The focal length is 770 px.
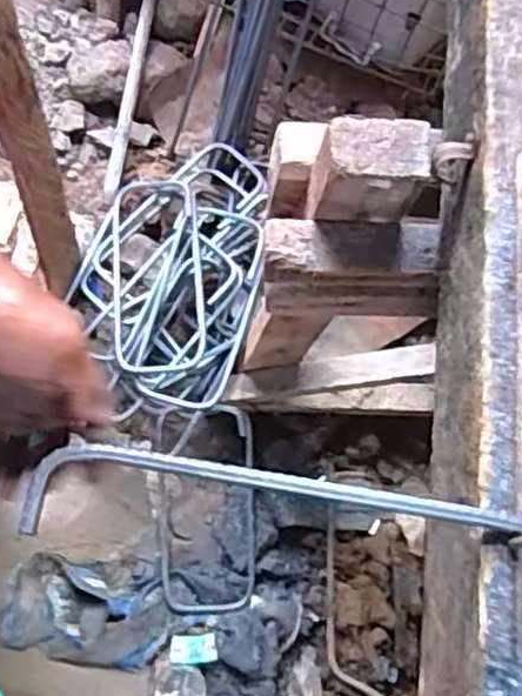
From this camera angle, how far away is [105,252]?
4.054ft

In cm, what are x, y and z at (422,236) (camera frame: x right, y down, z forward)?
(12.9, -9.1, 61.7)

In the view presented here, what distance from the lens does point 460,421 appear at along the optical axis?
49.4 cm

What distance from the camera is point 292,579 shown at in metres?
1.248

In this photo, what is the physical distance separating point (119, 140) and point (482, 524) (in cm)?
108.2

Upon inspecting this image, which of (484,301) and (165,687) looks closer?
(484,301)

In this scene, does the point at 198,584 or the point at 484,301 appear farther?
the point at 198,584

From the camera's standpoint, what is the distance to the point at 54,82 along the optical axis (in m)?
1.367

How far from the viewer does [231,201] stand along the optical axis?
1.286 metres

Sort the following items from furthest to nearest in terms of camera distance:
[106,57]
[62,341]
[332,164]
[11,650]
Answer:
1. [106,57]
2. [11,650]
3. [332,164]
4. [62,341]

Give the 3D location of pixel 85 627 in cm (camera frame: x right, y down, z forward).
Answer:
(-25.5, 39.9, 114.9)

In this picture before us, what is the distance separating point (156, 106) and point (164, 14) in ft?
0.606

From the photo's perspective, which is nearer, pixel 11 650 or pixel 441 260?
pixel 441 260

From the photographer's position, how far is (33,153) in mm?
864

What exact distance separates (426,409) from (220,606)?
0.439m

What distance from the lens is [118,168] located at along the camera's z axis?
1.287 m

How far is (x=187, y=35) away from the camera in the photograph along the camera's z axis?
1404 millimetres

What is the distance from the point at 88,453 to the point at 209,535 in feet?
2.744

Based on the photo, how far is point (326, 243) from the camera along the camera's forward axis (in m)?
0.611

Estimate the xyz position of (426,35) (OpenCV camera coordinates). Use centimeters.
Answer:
(25.9, -49.2, 118.3)

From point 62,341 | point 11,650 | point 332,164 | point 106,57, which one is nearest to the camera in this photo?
point 62,341

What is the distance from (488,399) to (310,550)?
0.855 metres

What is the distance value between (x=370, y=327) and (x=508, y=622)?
0.900 m
